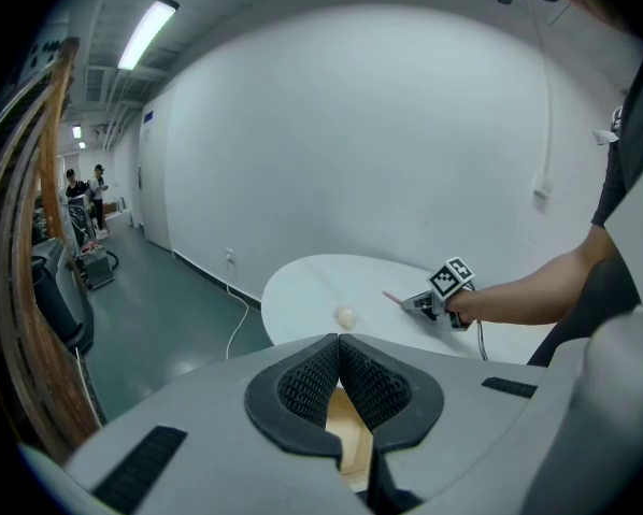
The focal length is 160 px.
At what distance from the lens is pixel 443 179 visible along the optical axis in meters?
0.54

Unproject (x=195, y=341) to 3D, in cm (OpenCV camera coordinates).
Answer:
(-87.2, 57.3, 90.3)

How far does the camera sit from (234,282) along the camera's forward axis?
51.35 inches

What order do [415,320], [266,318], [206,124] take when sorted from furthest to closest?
[206,124]
[415,320]
[266,318]

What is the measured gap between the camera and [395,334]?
0.34 meters

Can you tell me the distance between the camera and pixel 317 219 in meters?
0.82

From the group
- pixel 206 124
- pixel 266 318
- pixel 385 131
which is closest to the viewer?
pixel 266 318

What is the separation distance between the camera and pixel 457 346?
309mm

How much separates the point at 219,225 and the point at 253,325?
79.9cm

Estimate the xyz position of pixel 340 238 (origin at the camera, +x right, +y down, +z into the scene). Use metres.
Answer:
(0.095, -0.098, 0.812)

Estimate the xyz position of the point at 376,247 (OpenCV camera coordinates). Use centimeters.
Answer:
(26.7, -4.7, 75.7)

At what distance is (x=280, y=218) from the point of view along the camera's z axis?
2.988 feet

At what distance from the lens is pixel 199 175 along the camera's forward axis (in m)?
1.07

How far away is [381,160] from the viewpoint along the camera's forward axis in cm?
61.4

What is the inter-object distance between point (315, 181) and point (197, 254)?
1.43m

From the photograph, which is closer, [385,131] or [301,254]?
[385,131]

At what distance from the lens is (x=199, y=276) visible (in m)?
1.50

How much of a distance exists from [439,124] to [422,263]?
0.64 meters

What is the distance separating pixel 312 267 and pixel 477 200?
29.83 inches

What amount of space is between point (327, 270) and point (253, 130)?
927mm

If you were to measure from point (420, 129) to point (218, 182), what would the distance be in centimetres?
125.8

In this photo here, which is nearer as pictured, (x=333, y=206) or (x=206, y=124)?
(x=333, y=206)

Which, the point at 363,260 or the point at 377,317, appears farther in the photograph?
the point at 363,260
